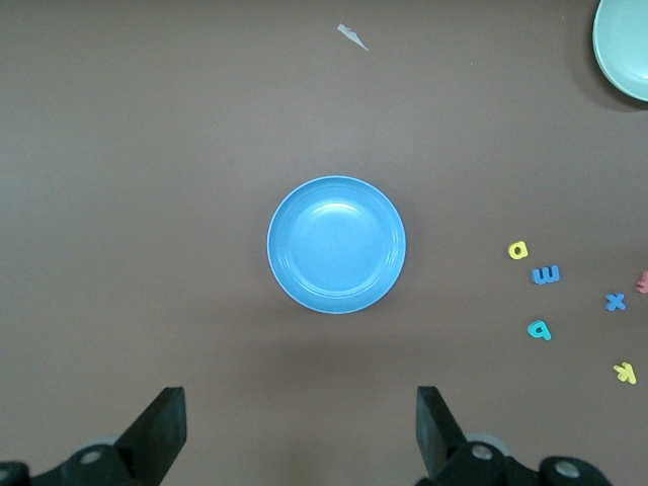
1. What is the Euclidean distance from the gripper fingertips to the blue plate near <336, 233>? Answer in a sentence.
The distance separating the blue plate near <336, 233> from the fingertips is 42.2 centimeters.
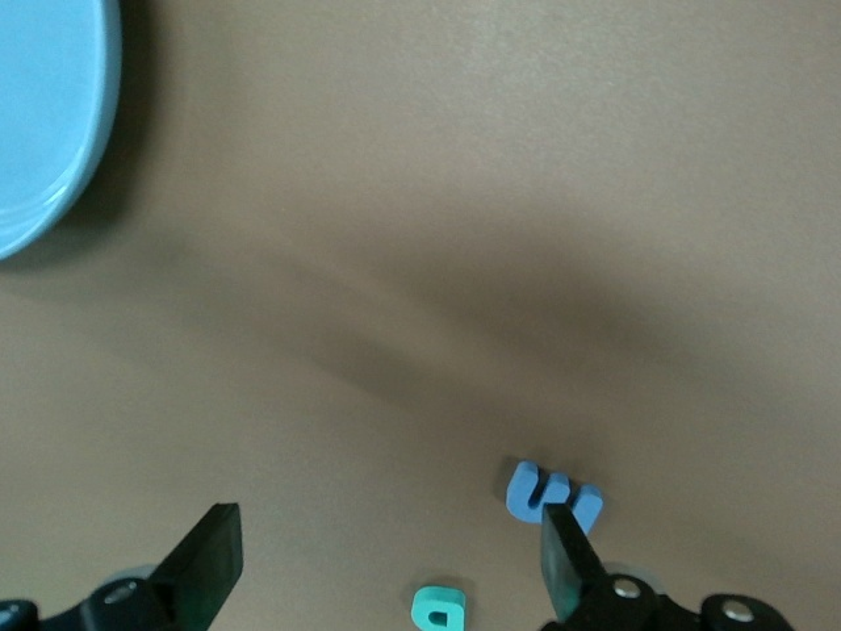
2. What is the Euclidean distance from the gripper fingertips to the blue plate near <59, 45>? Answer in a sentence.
The distance separating the blue plate near <59, 45> from the fingertips is 20.7 centimeters.
